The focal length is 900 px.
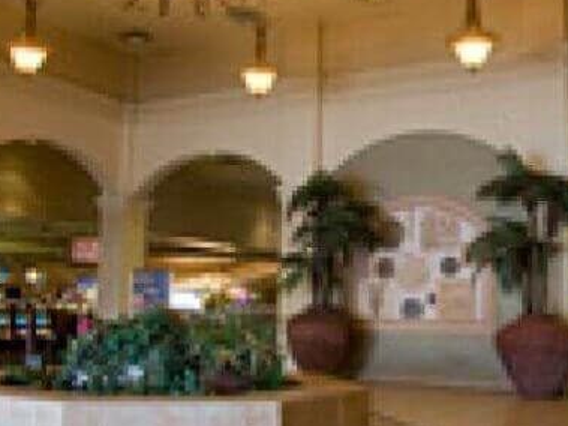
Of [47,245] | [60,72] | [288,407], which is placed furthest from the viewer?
[47,245]

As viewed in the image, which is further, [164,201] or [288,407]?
[164,201]

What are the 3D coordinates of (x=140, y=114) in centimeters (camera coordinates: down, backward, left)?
(-152, -1405, 221)

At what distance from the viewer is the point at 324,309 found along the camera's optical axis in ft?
37.3

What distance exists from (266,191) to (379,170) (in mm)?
7963

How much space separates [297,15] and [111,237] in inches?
177

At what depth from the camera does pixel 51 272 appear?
57.9 ft

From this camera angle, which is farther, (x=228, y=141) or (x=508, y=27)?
(x=228, y=141)

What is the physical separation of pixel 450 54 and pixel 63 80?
18.1ft

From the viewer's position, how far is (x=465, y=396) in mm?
9948

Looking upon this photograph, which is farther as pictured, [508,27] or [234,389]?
[508,27]

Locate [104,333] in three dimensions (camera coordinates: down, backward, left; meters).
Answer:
(0.84, -6.37, 1.25)

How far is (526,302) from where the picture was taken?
33.2 ft

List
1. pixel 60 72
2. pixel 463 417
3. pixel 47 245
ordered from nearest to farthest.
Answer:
pixel 463 417
pixel 60 72
pixel 47 245

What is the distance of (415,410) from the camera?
8535 millimetres

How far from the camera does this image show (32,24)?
899cm

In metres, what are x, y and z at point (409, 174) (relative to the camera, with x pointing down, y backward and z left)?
(-0.50, -11.67, -1.64)

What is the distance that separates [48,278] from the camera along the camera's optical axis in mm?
17514

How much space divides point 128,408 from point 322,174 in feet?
22.2

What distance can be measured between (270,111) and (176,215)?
5.46m

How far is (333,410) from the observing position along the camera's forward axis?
19.7 feet

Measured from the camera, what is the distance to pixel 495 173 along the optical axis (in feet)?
36.2

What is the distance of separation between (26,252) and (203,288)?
14.1 feet
